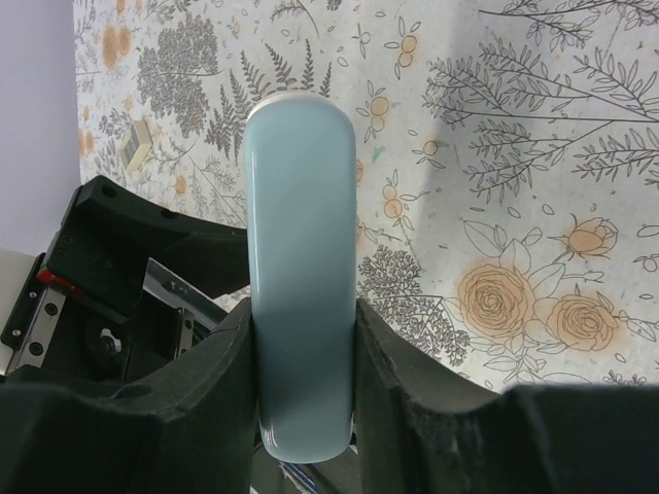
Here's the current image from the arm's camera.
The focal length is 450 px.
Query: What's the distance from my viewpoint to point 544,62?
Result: I'd say 8.0 inches.
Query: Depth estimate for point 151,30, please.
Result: It's 17.1 inches away.
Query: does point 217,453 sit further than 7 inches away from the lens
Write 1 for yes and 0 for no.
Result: 0
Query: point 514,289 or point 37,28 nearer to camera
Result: The nearer one is point 514,289.
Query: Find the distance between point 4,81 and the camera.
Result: 22.6 inches, roughly.
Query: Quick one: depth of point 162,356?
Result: Somewhere near 9.3 inches.
